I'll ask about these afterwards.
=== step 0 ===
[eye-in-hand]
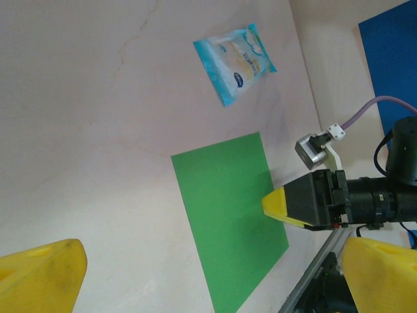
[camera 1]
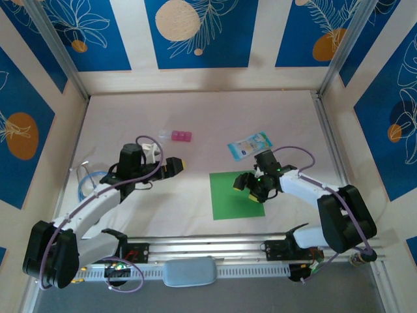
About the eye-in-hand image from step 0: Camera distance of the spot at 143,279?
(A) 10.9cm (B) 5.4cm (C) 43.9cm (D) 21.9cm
(D) 21.9cm
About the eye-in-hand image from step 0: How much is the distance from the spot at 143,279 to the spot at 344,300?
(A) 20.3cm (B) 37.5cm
(B) 37.5cm
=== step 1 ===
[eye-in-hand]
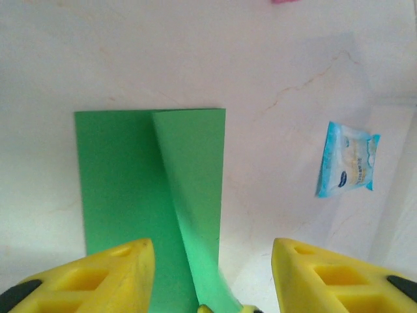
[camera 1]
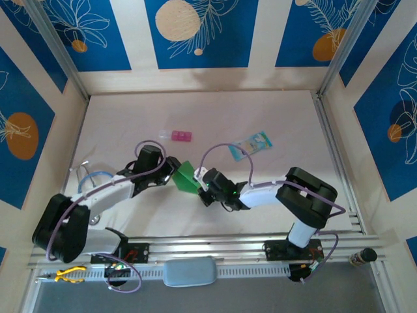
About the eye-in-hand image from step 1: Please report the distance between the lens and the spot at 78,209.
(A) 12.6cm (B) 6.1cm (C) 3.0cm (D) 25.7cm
(A) 12.6cm
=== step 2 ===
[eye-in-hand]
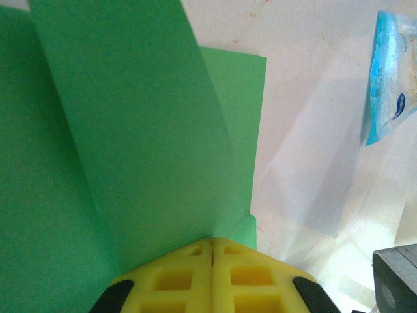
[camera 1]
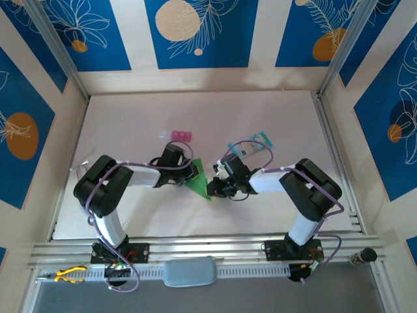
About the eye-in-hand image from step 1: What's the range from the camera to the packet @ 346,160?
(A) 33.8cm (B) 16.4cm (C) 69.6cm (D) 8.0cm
(A) 33.8cm
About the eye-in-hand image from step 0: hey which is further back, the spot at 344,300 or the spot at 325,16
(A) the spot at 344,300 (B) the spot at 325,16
(B) the spot at 325,16
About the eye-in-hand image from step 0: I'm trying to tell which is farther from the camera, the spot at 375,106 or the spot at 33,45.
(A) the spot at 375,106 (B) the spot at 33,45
(A) the spot at 375,106
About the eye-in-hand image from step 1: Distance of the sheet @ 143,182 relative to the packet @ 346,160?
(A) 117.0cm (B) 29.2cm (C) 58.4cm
(B) 29.2cm
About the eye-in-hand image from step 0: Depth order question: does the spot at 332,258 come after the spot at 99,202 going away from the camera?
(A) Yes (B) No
(A) Yes
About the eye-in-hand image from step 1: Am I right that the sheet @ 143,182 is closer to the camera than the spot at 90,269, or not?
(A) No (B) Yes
(A) No
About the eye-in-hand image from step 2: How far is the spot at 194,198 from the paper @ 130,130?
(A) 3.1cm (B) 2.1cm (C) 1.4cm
(A) 3.1cm
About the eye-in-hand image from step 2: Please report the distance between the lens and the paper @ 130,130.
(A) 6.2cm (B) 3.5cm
(A) 6.2cm
